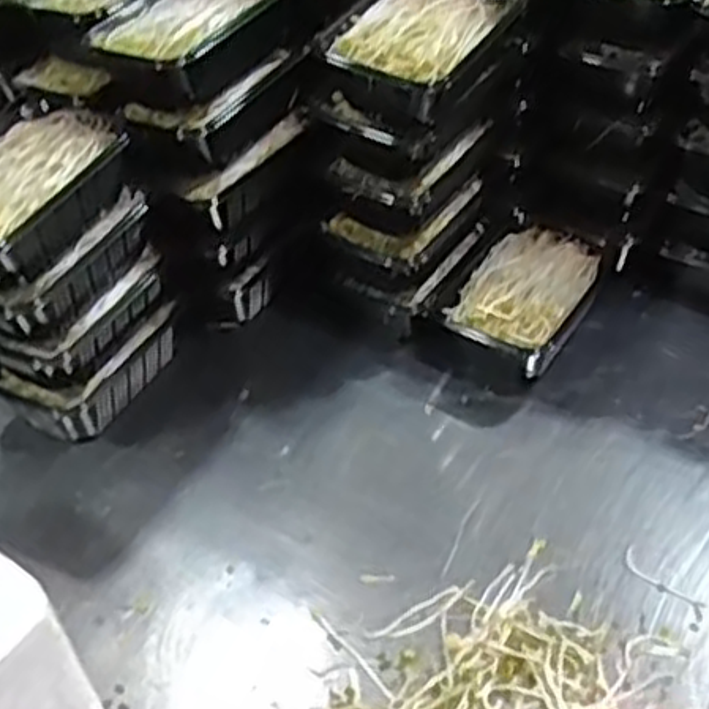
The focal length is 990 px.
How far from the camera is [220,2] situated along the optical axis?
2.754 feet

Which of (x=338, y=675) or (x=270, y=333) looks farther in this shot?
(x=270, y=333)

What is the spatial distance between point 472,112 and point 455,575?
445 millimetres

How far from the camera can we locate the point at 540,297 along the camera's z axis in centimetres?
91.8

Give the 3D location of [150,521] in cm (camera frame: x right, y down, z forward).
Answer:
(-17.0, 13.8, 85.4)

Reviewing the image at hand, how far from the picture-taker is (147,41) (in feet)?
2.648

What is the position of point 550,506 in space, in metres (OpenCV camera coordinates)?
(0.162, 0.124, 0.826)

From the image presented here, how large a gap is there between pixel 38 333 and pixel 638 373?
54.2cm

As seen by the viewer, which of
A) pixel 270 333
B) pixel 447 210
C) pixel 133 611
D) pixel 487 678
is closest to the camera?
pixel 487 678

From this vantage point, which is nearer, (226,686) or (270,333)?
(226,686)

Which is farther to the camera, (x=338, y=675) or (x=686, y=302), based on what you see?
(x=686, y=302)

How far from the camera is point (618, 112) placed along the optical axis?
2.954 feet

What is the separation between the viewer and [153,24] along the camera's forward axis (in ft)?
2.713

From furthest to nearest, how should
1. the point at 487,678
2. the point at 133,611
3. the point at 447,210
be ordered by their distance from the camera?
the point at 447,210
the point at 133,611
the point at 487,678

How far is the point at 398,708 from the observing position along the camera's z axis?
714 millimetres

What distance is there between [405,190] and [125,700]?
1.511 ft

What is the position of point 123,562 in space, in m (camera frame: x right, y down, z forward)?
(-0.186, 0.167, 0.830)

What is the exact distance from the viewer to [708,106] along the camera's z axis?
0.862m

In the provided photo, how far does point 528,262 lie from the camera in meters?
0.946

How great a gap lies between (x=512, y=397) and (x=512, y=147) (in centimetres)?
24.8

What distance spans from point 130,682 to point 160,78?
0.461m

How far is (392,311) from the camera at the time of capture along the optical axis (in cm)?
93.9

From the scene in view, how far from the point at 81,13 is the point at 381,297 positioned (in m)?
0.369
